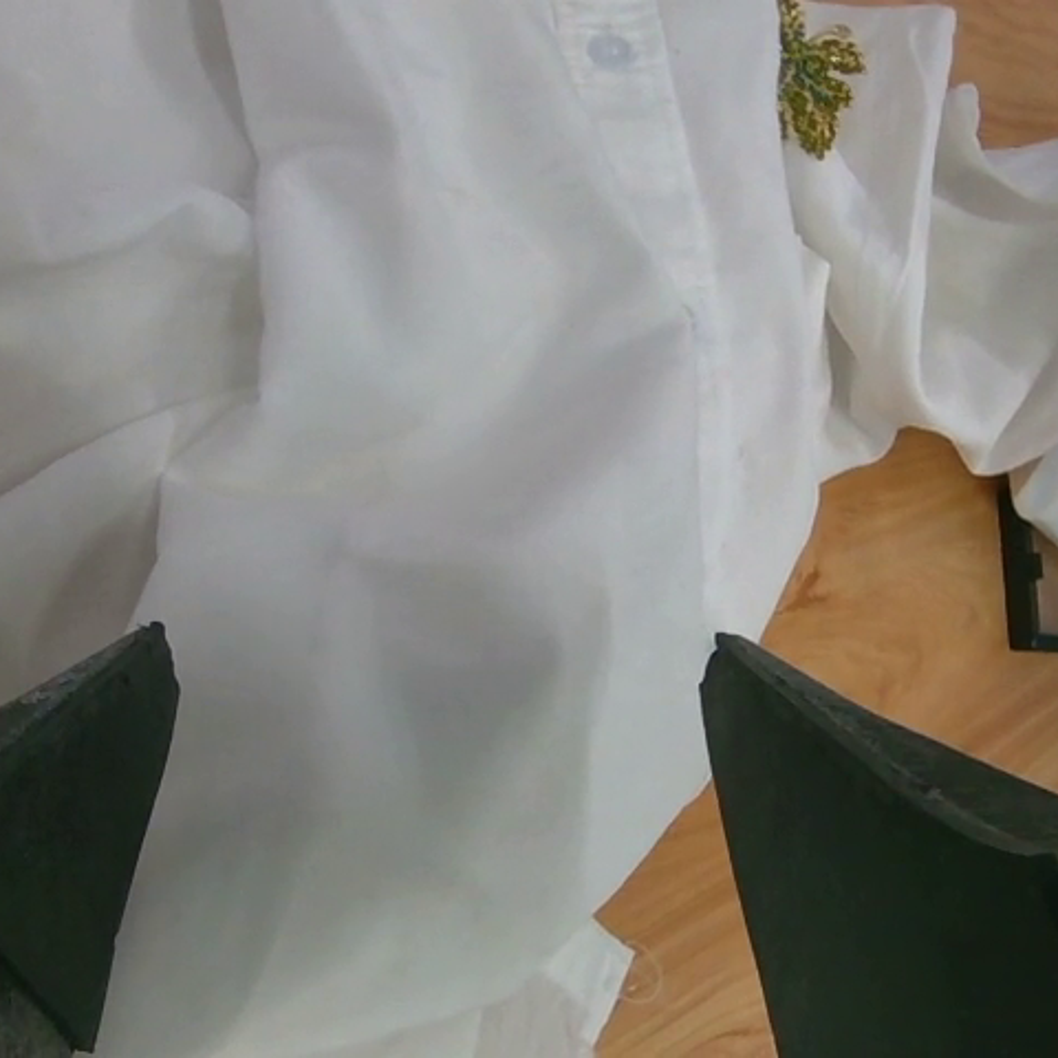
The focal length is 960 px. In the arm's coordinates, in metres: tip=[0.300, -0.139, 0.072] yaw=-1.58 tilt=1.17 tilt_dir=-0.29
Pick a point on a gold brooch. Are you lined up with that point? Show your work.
Gold brooch: at (823, 56)
Where the gripper would land if it went straight down: (338, 660)
Gap right in the image: about 0.133 m
Gap up in the image: about 0.173 m
Image right, in the arm's axes = (cos(yaw), sin(yaw)) = (cos(-1.58), sin(-1.58)) = (-0.009, -1.000)
Image up, in the arm's axes = (-sin(yaw), cos(yaw)) = (1.000, -0.009)
Move = gap right * image right + gap up * image up = 0.133 * (-0.009, -1.000) + 0.173 * (1.000, -0.009) = (0.172, -0.135) m
Target = tip + move = (0.300, -0.139) + (0.172, -0.135) = (0.472, -0.274) m
Length of the move = sqrt(0.172^2 + (-0.135)^2) = 0.219 m
Lined up (within 0.02 m)? 0.219 >= 0.02, so no
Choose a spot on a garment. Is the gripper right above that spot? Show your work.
Garment: at (336, 331)
Where the gripper would land if it went straight down: (338, 660)
Gap right in the image: about -0.007 m
Gap up in the image: about 0.061 m
Image right, in the arm's axes = (cos(yaw), sin(yaw)) = (cos(-1.58), sin(-1.58)) = (-0.009, -1.000)
Image up, in the arm's axes = (-sin(yaw), cos(yaw)) = (1.000, -0.009)
Move = gap right * image right + gap up * image up = -0.007 * (-0.009, -1.000) + 0.061 * (1.000, -0.009) = (0.061, 0.006) m
Target = tip + move = (0.300, -0.139) + (0.061, 0.006) = (0.361, -0.133) m
Length of the move = sqrt(0.061^2 + 0.006^2) = 0.061 m
Lined up (within 0.02 m)? 0.061 >= 0.02, so no
